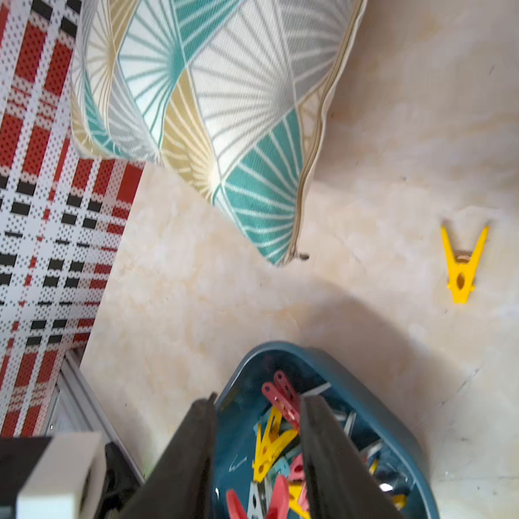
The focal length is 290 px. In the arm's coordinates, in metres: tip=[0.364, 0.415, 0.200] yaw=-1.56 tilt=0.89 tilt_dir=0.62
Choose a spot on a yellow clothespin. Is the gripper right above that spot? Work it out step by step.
Yellow clothespin: pixel (460, 264)
Going straight down, the gripper lands at: (389, 367)
Offset right in the image: about 0.058 m
Offset up in the image: about 0.072 m
Image right, in the arm's axes = (cos(yaw), sin(yaw)) = (cos(-1.56), sin(-1.56)) = (0.011, -1.000)
Image up, in the arm's axes = (-sin(yaw), cos(yaw)) = (1.000, 0.011)
Move = offset right * image right + offset up * image up = 0.058 * (0.011, -1.000) + 0.072 * (1.000, 0.011) = (0.073, -0.057) m
Target = tip + move = (0.364, 0.415) + (0.073, -0.057) = (0.437, 0.358) m
Distance to move = sqrt(0.073^2 + (-0.057)^2) = 0.093 m
Lined up (within 0.02 m)? 0.093 >= 0.02, so no
